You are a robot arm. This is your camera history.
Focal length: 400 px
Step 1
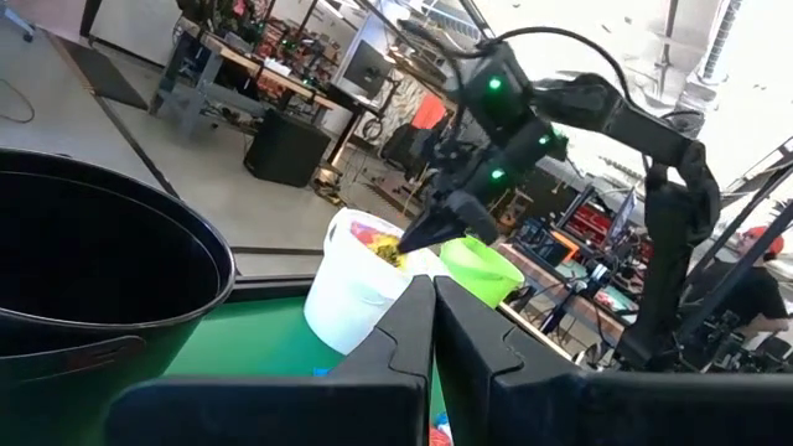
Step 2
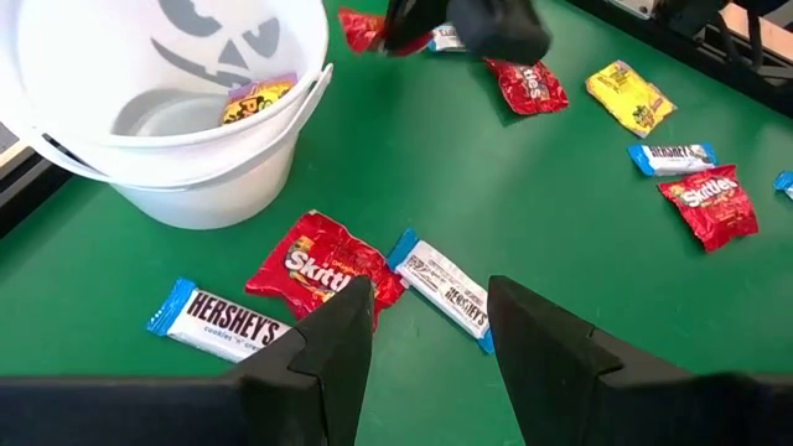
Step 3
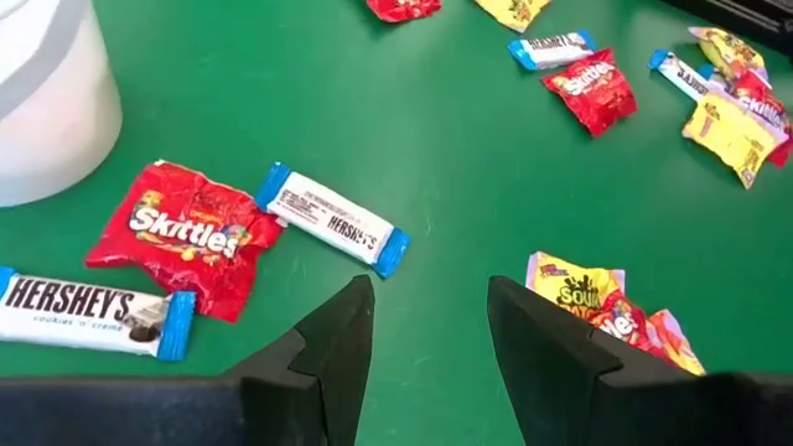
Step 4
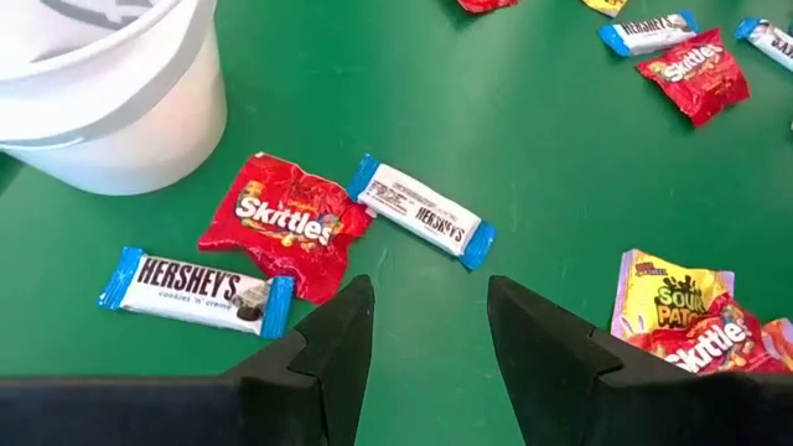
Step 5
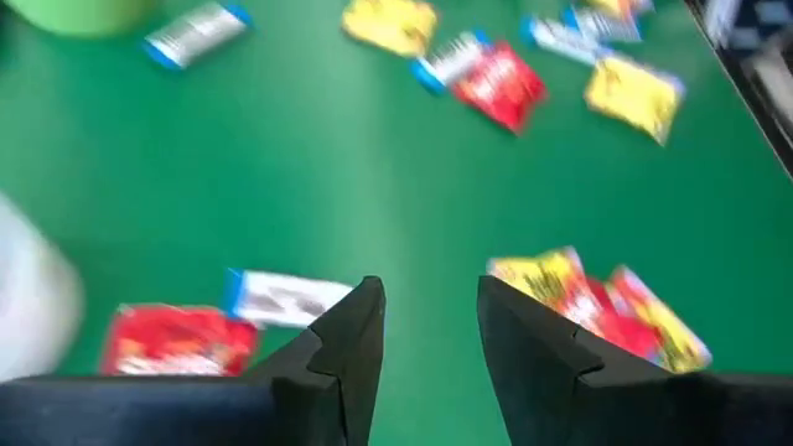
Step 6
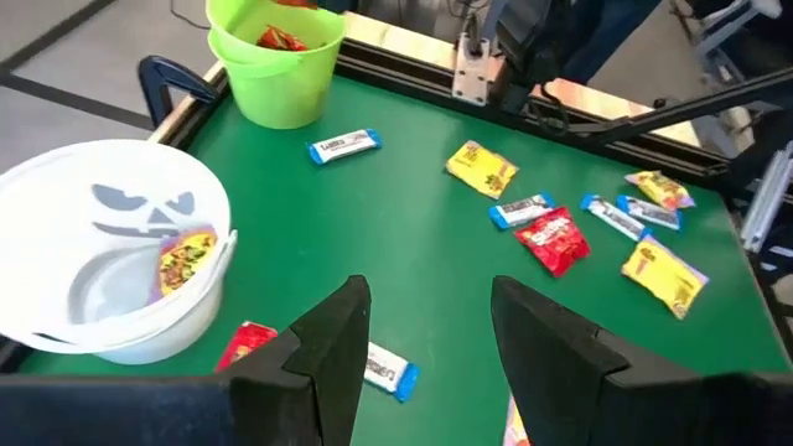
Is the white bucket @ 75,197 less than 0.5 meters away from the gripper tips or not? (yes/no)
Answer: Yes
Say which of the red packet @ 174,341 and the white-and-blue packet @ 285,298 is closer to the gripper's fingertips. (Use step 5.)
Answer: The white-and-blue packet
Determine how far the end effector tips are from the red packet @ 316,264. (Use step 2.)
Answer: 0.157 meters
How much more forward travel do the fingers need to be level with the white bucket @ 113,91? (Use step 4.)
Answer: 0.058 meters
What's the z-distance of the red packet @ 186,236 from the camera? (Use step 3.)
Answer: 0.215 meters
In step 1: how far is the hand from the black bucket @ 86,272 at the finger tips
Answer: 0.262 meters
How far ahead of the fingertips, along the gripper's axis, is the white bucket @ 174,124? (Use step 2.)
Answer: 0.189 meters
